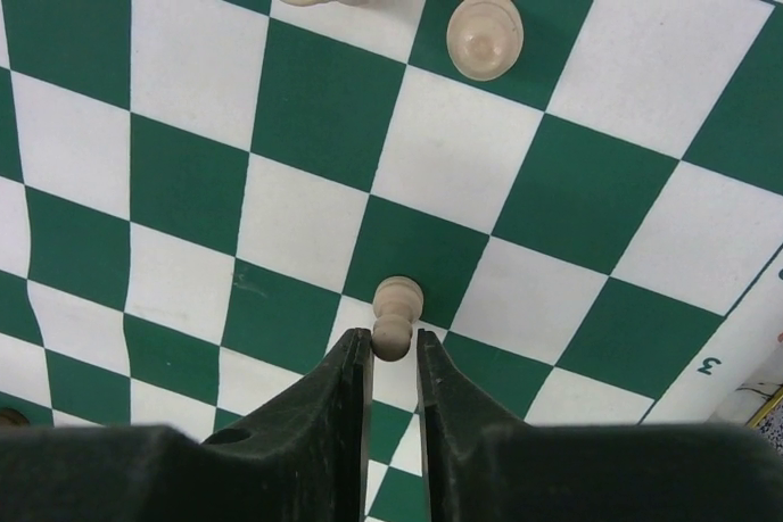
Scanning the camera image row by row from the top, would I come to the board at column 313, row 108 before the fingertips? Yes.
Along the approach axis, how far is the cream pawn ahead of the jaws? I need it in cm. 0.8 centimetres.
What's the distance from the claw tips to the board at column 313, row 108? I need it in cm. 7.0 centimetres.
